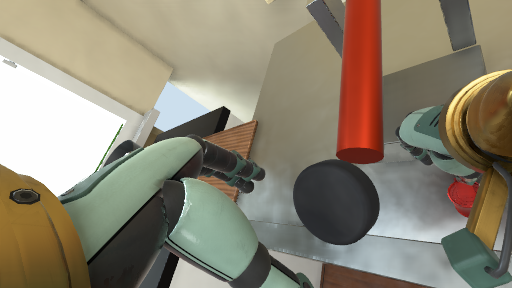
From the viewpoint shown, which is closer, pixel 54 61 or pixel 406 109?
pixel 406 109

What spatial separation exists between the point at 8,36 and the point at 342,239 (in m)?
1.703

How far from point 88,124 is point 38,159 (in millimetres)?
273

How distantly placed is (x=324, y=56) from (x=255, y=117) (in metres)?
0.256

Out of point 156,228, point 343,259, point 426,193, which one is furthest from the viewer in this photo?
point 343,259

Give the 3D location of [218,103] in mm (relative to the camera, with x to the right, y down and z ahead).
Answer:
(-322, -348, 2000)

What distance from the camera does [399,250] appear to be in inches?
11.82

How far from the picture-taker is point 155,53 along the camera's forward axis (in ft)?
5.331

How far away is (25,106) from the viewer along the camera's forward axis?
3.667 ft

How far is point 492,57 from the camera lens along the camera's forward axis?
0.340 m

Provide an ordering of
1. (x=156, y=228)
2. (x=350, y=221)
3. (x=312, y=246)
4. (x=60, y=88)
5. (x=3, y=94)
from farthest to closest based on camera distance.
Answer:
(x=60, y=88) > (x=3, y=94) > (x=312, y=246) > (x=350, y=221) > (x=156, y=228)

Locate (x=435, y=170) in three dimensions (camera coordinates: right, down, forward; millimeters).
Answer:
(249, 37, 323)

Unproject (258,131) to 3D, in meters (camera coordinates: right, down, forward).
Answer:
(0.007, -0.036, 0.667)

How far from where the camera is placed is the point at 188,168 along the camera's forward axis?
0.092 metres

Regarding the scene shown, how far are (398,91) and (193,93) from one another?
1.801 metres

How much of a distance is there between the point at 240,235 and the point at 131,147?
1307mm

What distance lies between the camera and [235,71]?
5.214 feet

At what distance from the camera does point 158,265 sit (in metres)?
0.719

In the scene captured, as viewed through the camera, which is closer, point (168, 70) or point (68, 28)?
point (68, 28)

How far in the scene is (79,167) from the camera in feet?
4.028

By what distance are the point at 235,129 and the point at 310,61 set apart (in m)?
0.306

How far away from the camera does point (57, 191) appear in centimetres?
115.3

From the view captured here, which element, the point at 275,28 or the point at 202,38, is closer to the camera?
the point at 275,28
